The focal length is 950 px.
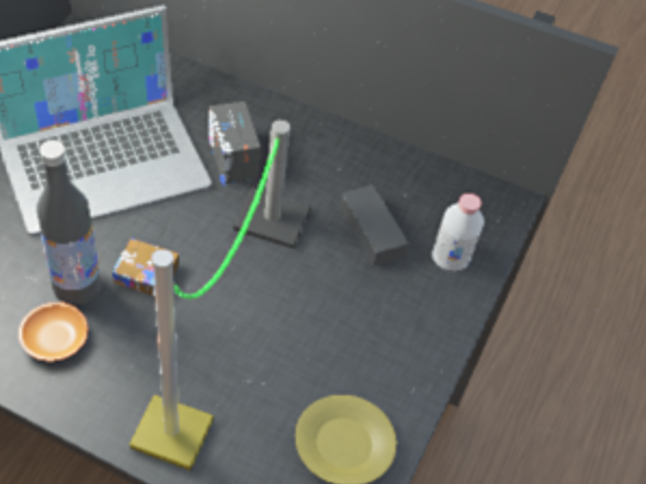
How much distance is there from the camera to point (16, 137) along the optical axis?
161.2cm

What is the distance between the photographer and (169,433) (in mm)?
1286

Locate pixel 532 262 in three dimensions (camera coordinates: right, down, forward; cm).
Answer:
(53.7, 5.5, 253.2)

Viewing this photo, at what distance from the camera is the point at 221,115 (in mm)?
1610

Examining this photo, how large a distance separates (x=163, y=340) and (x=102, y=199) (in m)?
0.52

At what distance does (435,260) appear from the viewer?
155.8 cm

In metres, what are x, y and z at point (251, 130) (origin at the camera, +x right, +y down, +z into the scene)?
(-0.121, -0.185, 1.594)

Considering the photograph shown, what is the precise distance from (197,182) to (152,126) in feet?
0.51

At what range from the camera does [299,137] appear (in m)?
1.71

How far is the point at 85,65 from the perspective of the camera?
158.1 cm

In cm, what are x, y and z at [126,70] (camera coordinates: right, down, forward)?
(-33.8, -29.5, 162.3)

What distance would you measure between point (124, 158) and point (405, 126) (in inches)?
19.41

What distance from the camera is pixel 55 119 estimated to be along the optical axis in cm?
162.5

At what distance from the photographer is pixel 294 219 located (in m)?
1.56

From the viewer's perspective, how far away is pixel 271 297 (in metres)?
1.48
